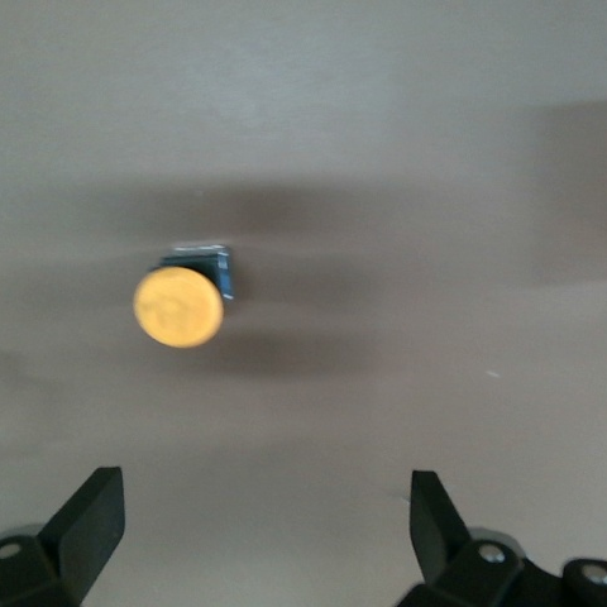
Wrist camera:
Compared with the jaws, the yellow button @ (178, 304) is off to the left.
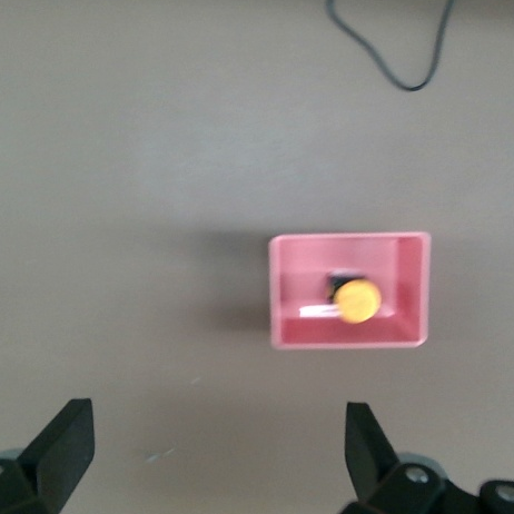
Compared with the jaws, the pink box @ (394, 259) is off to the right.
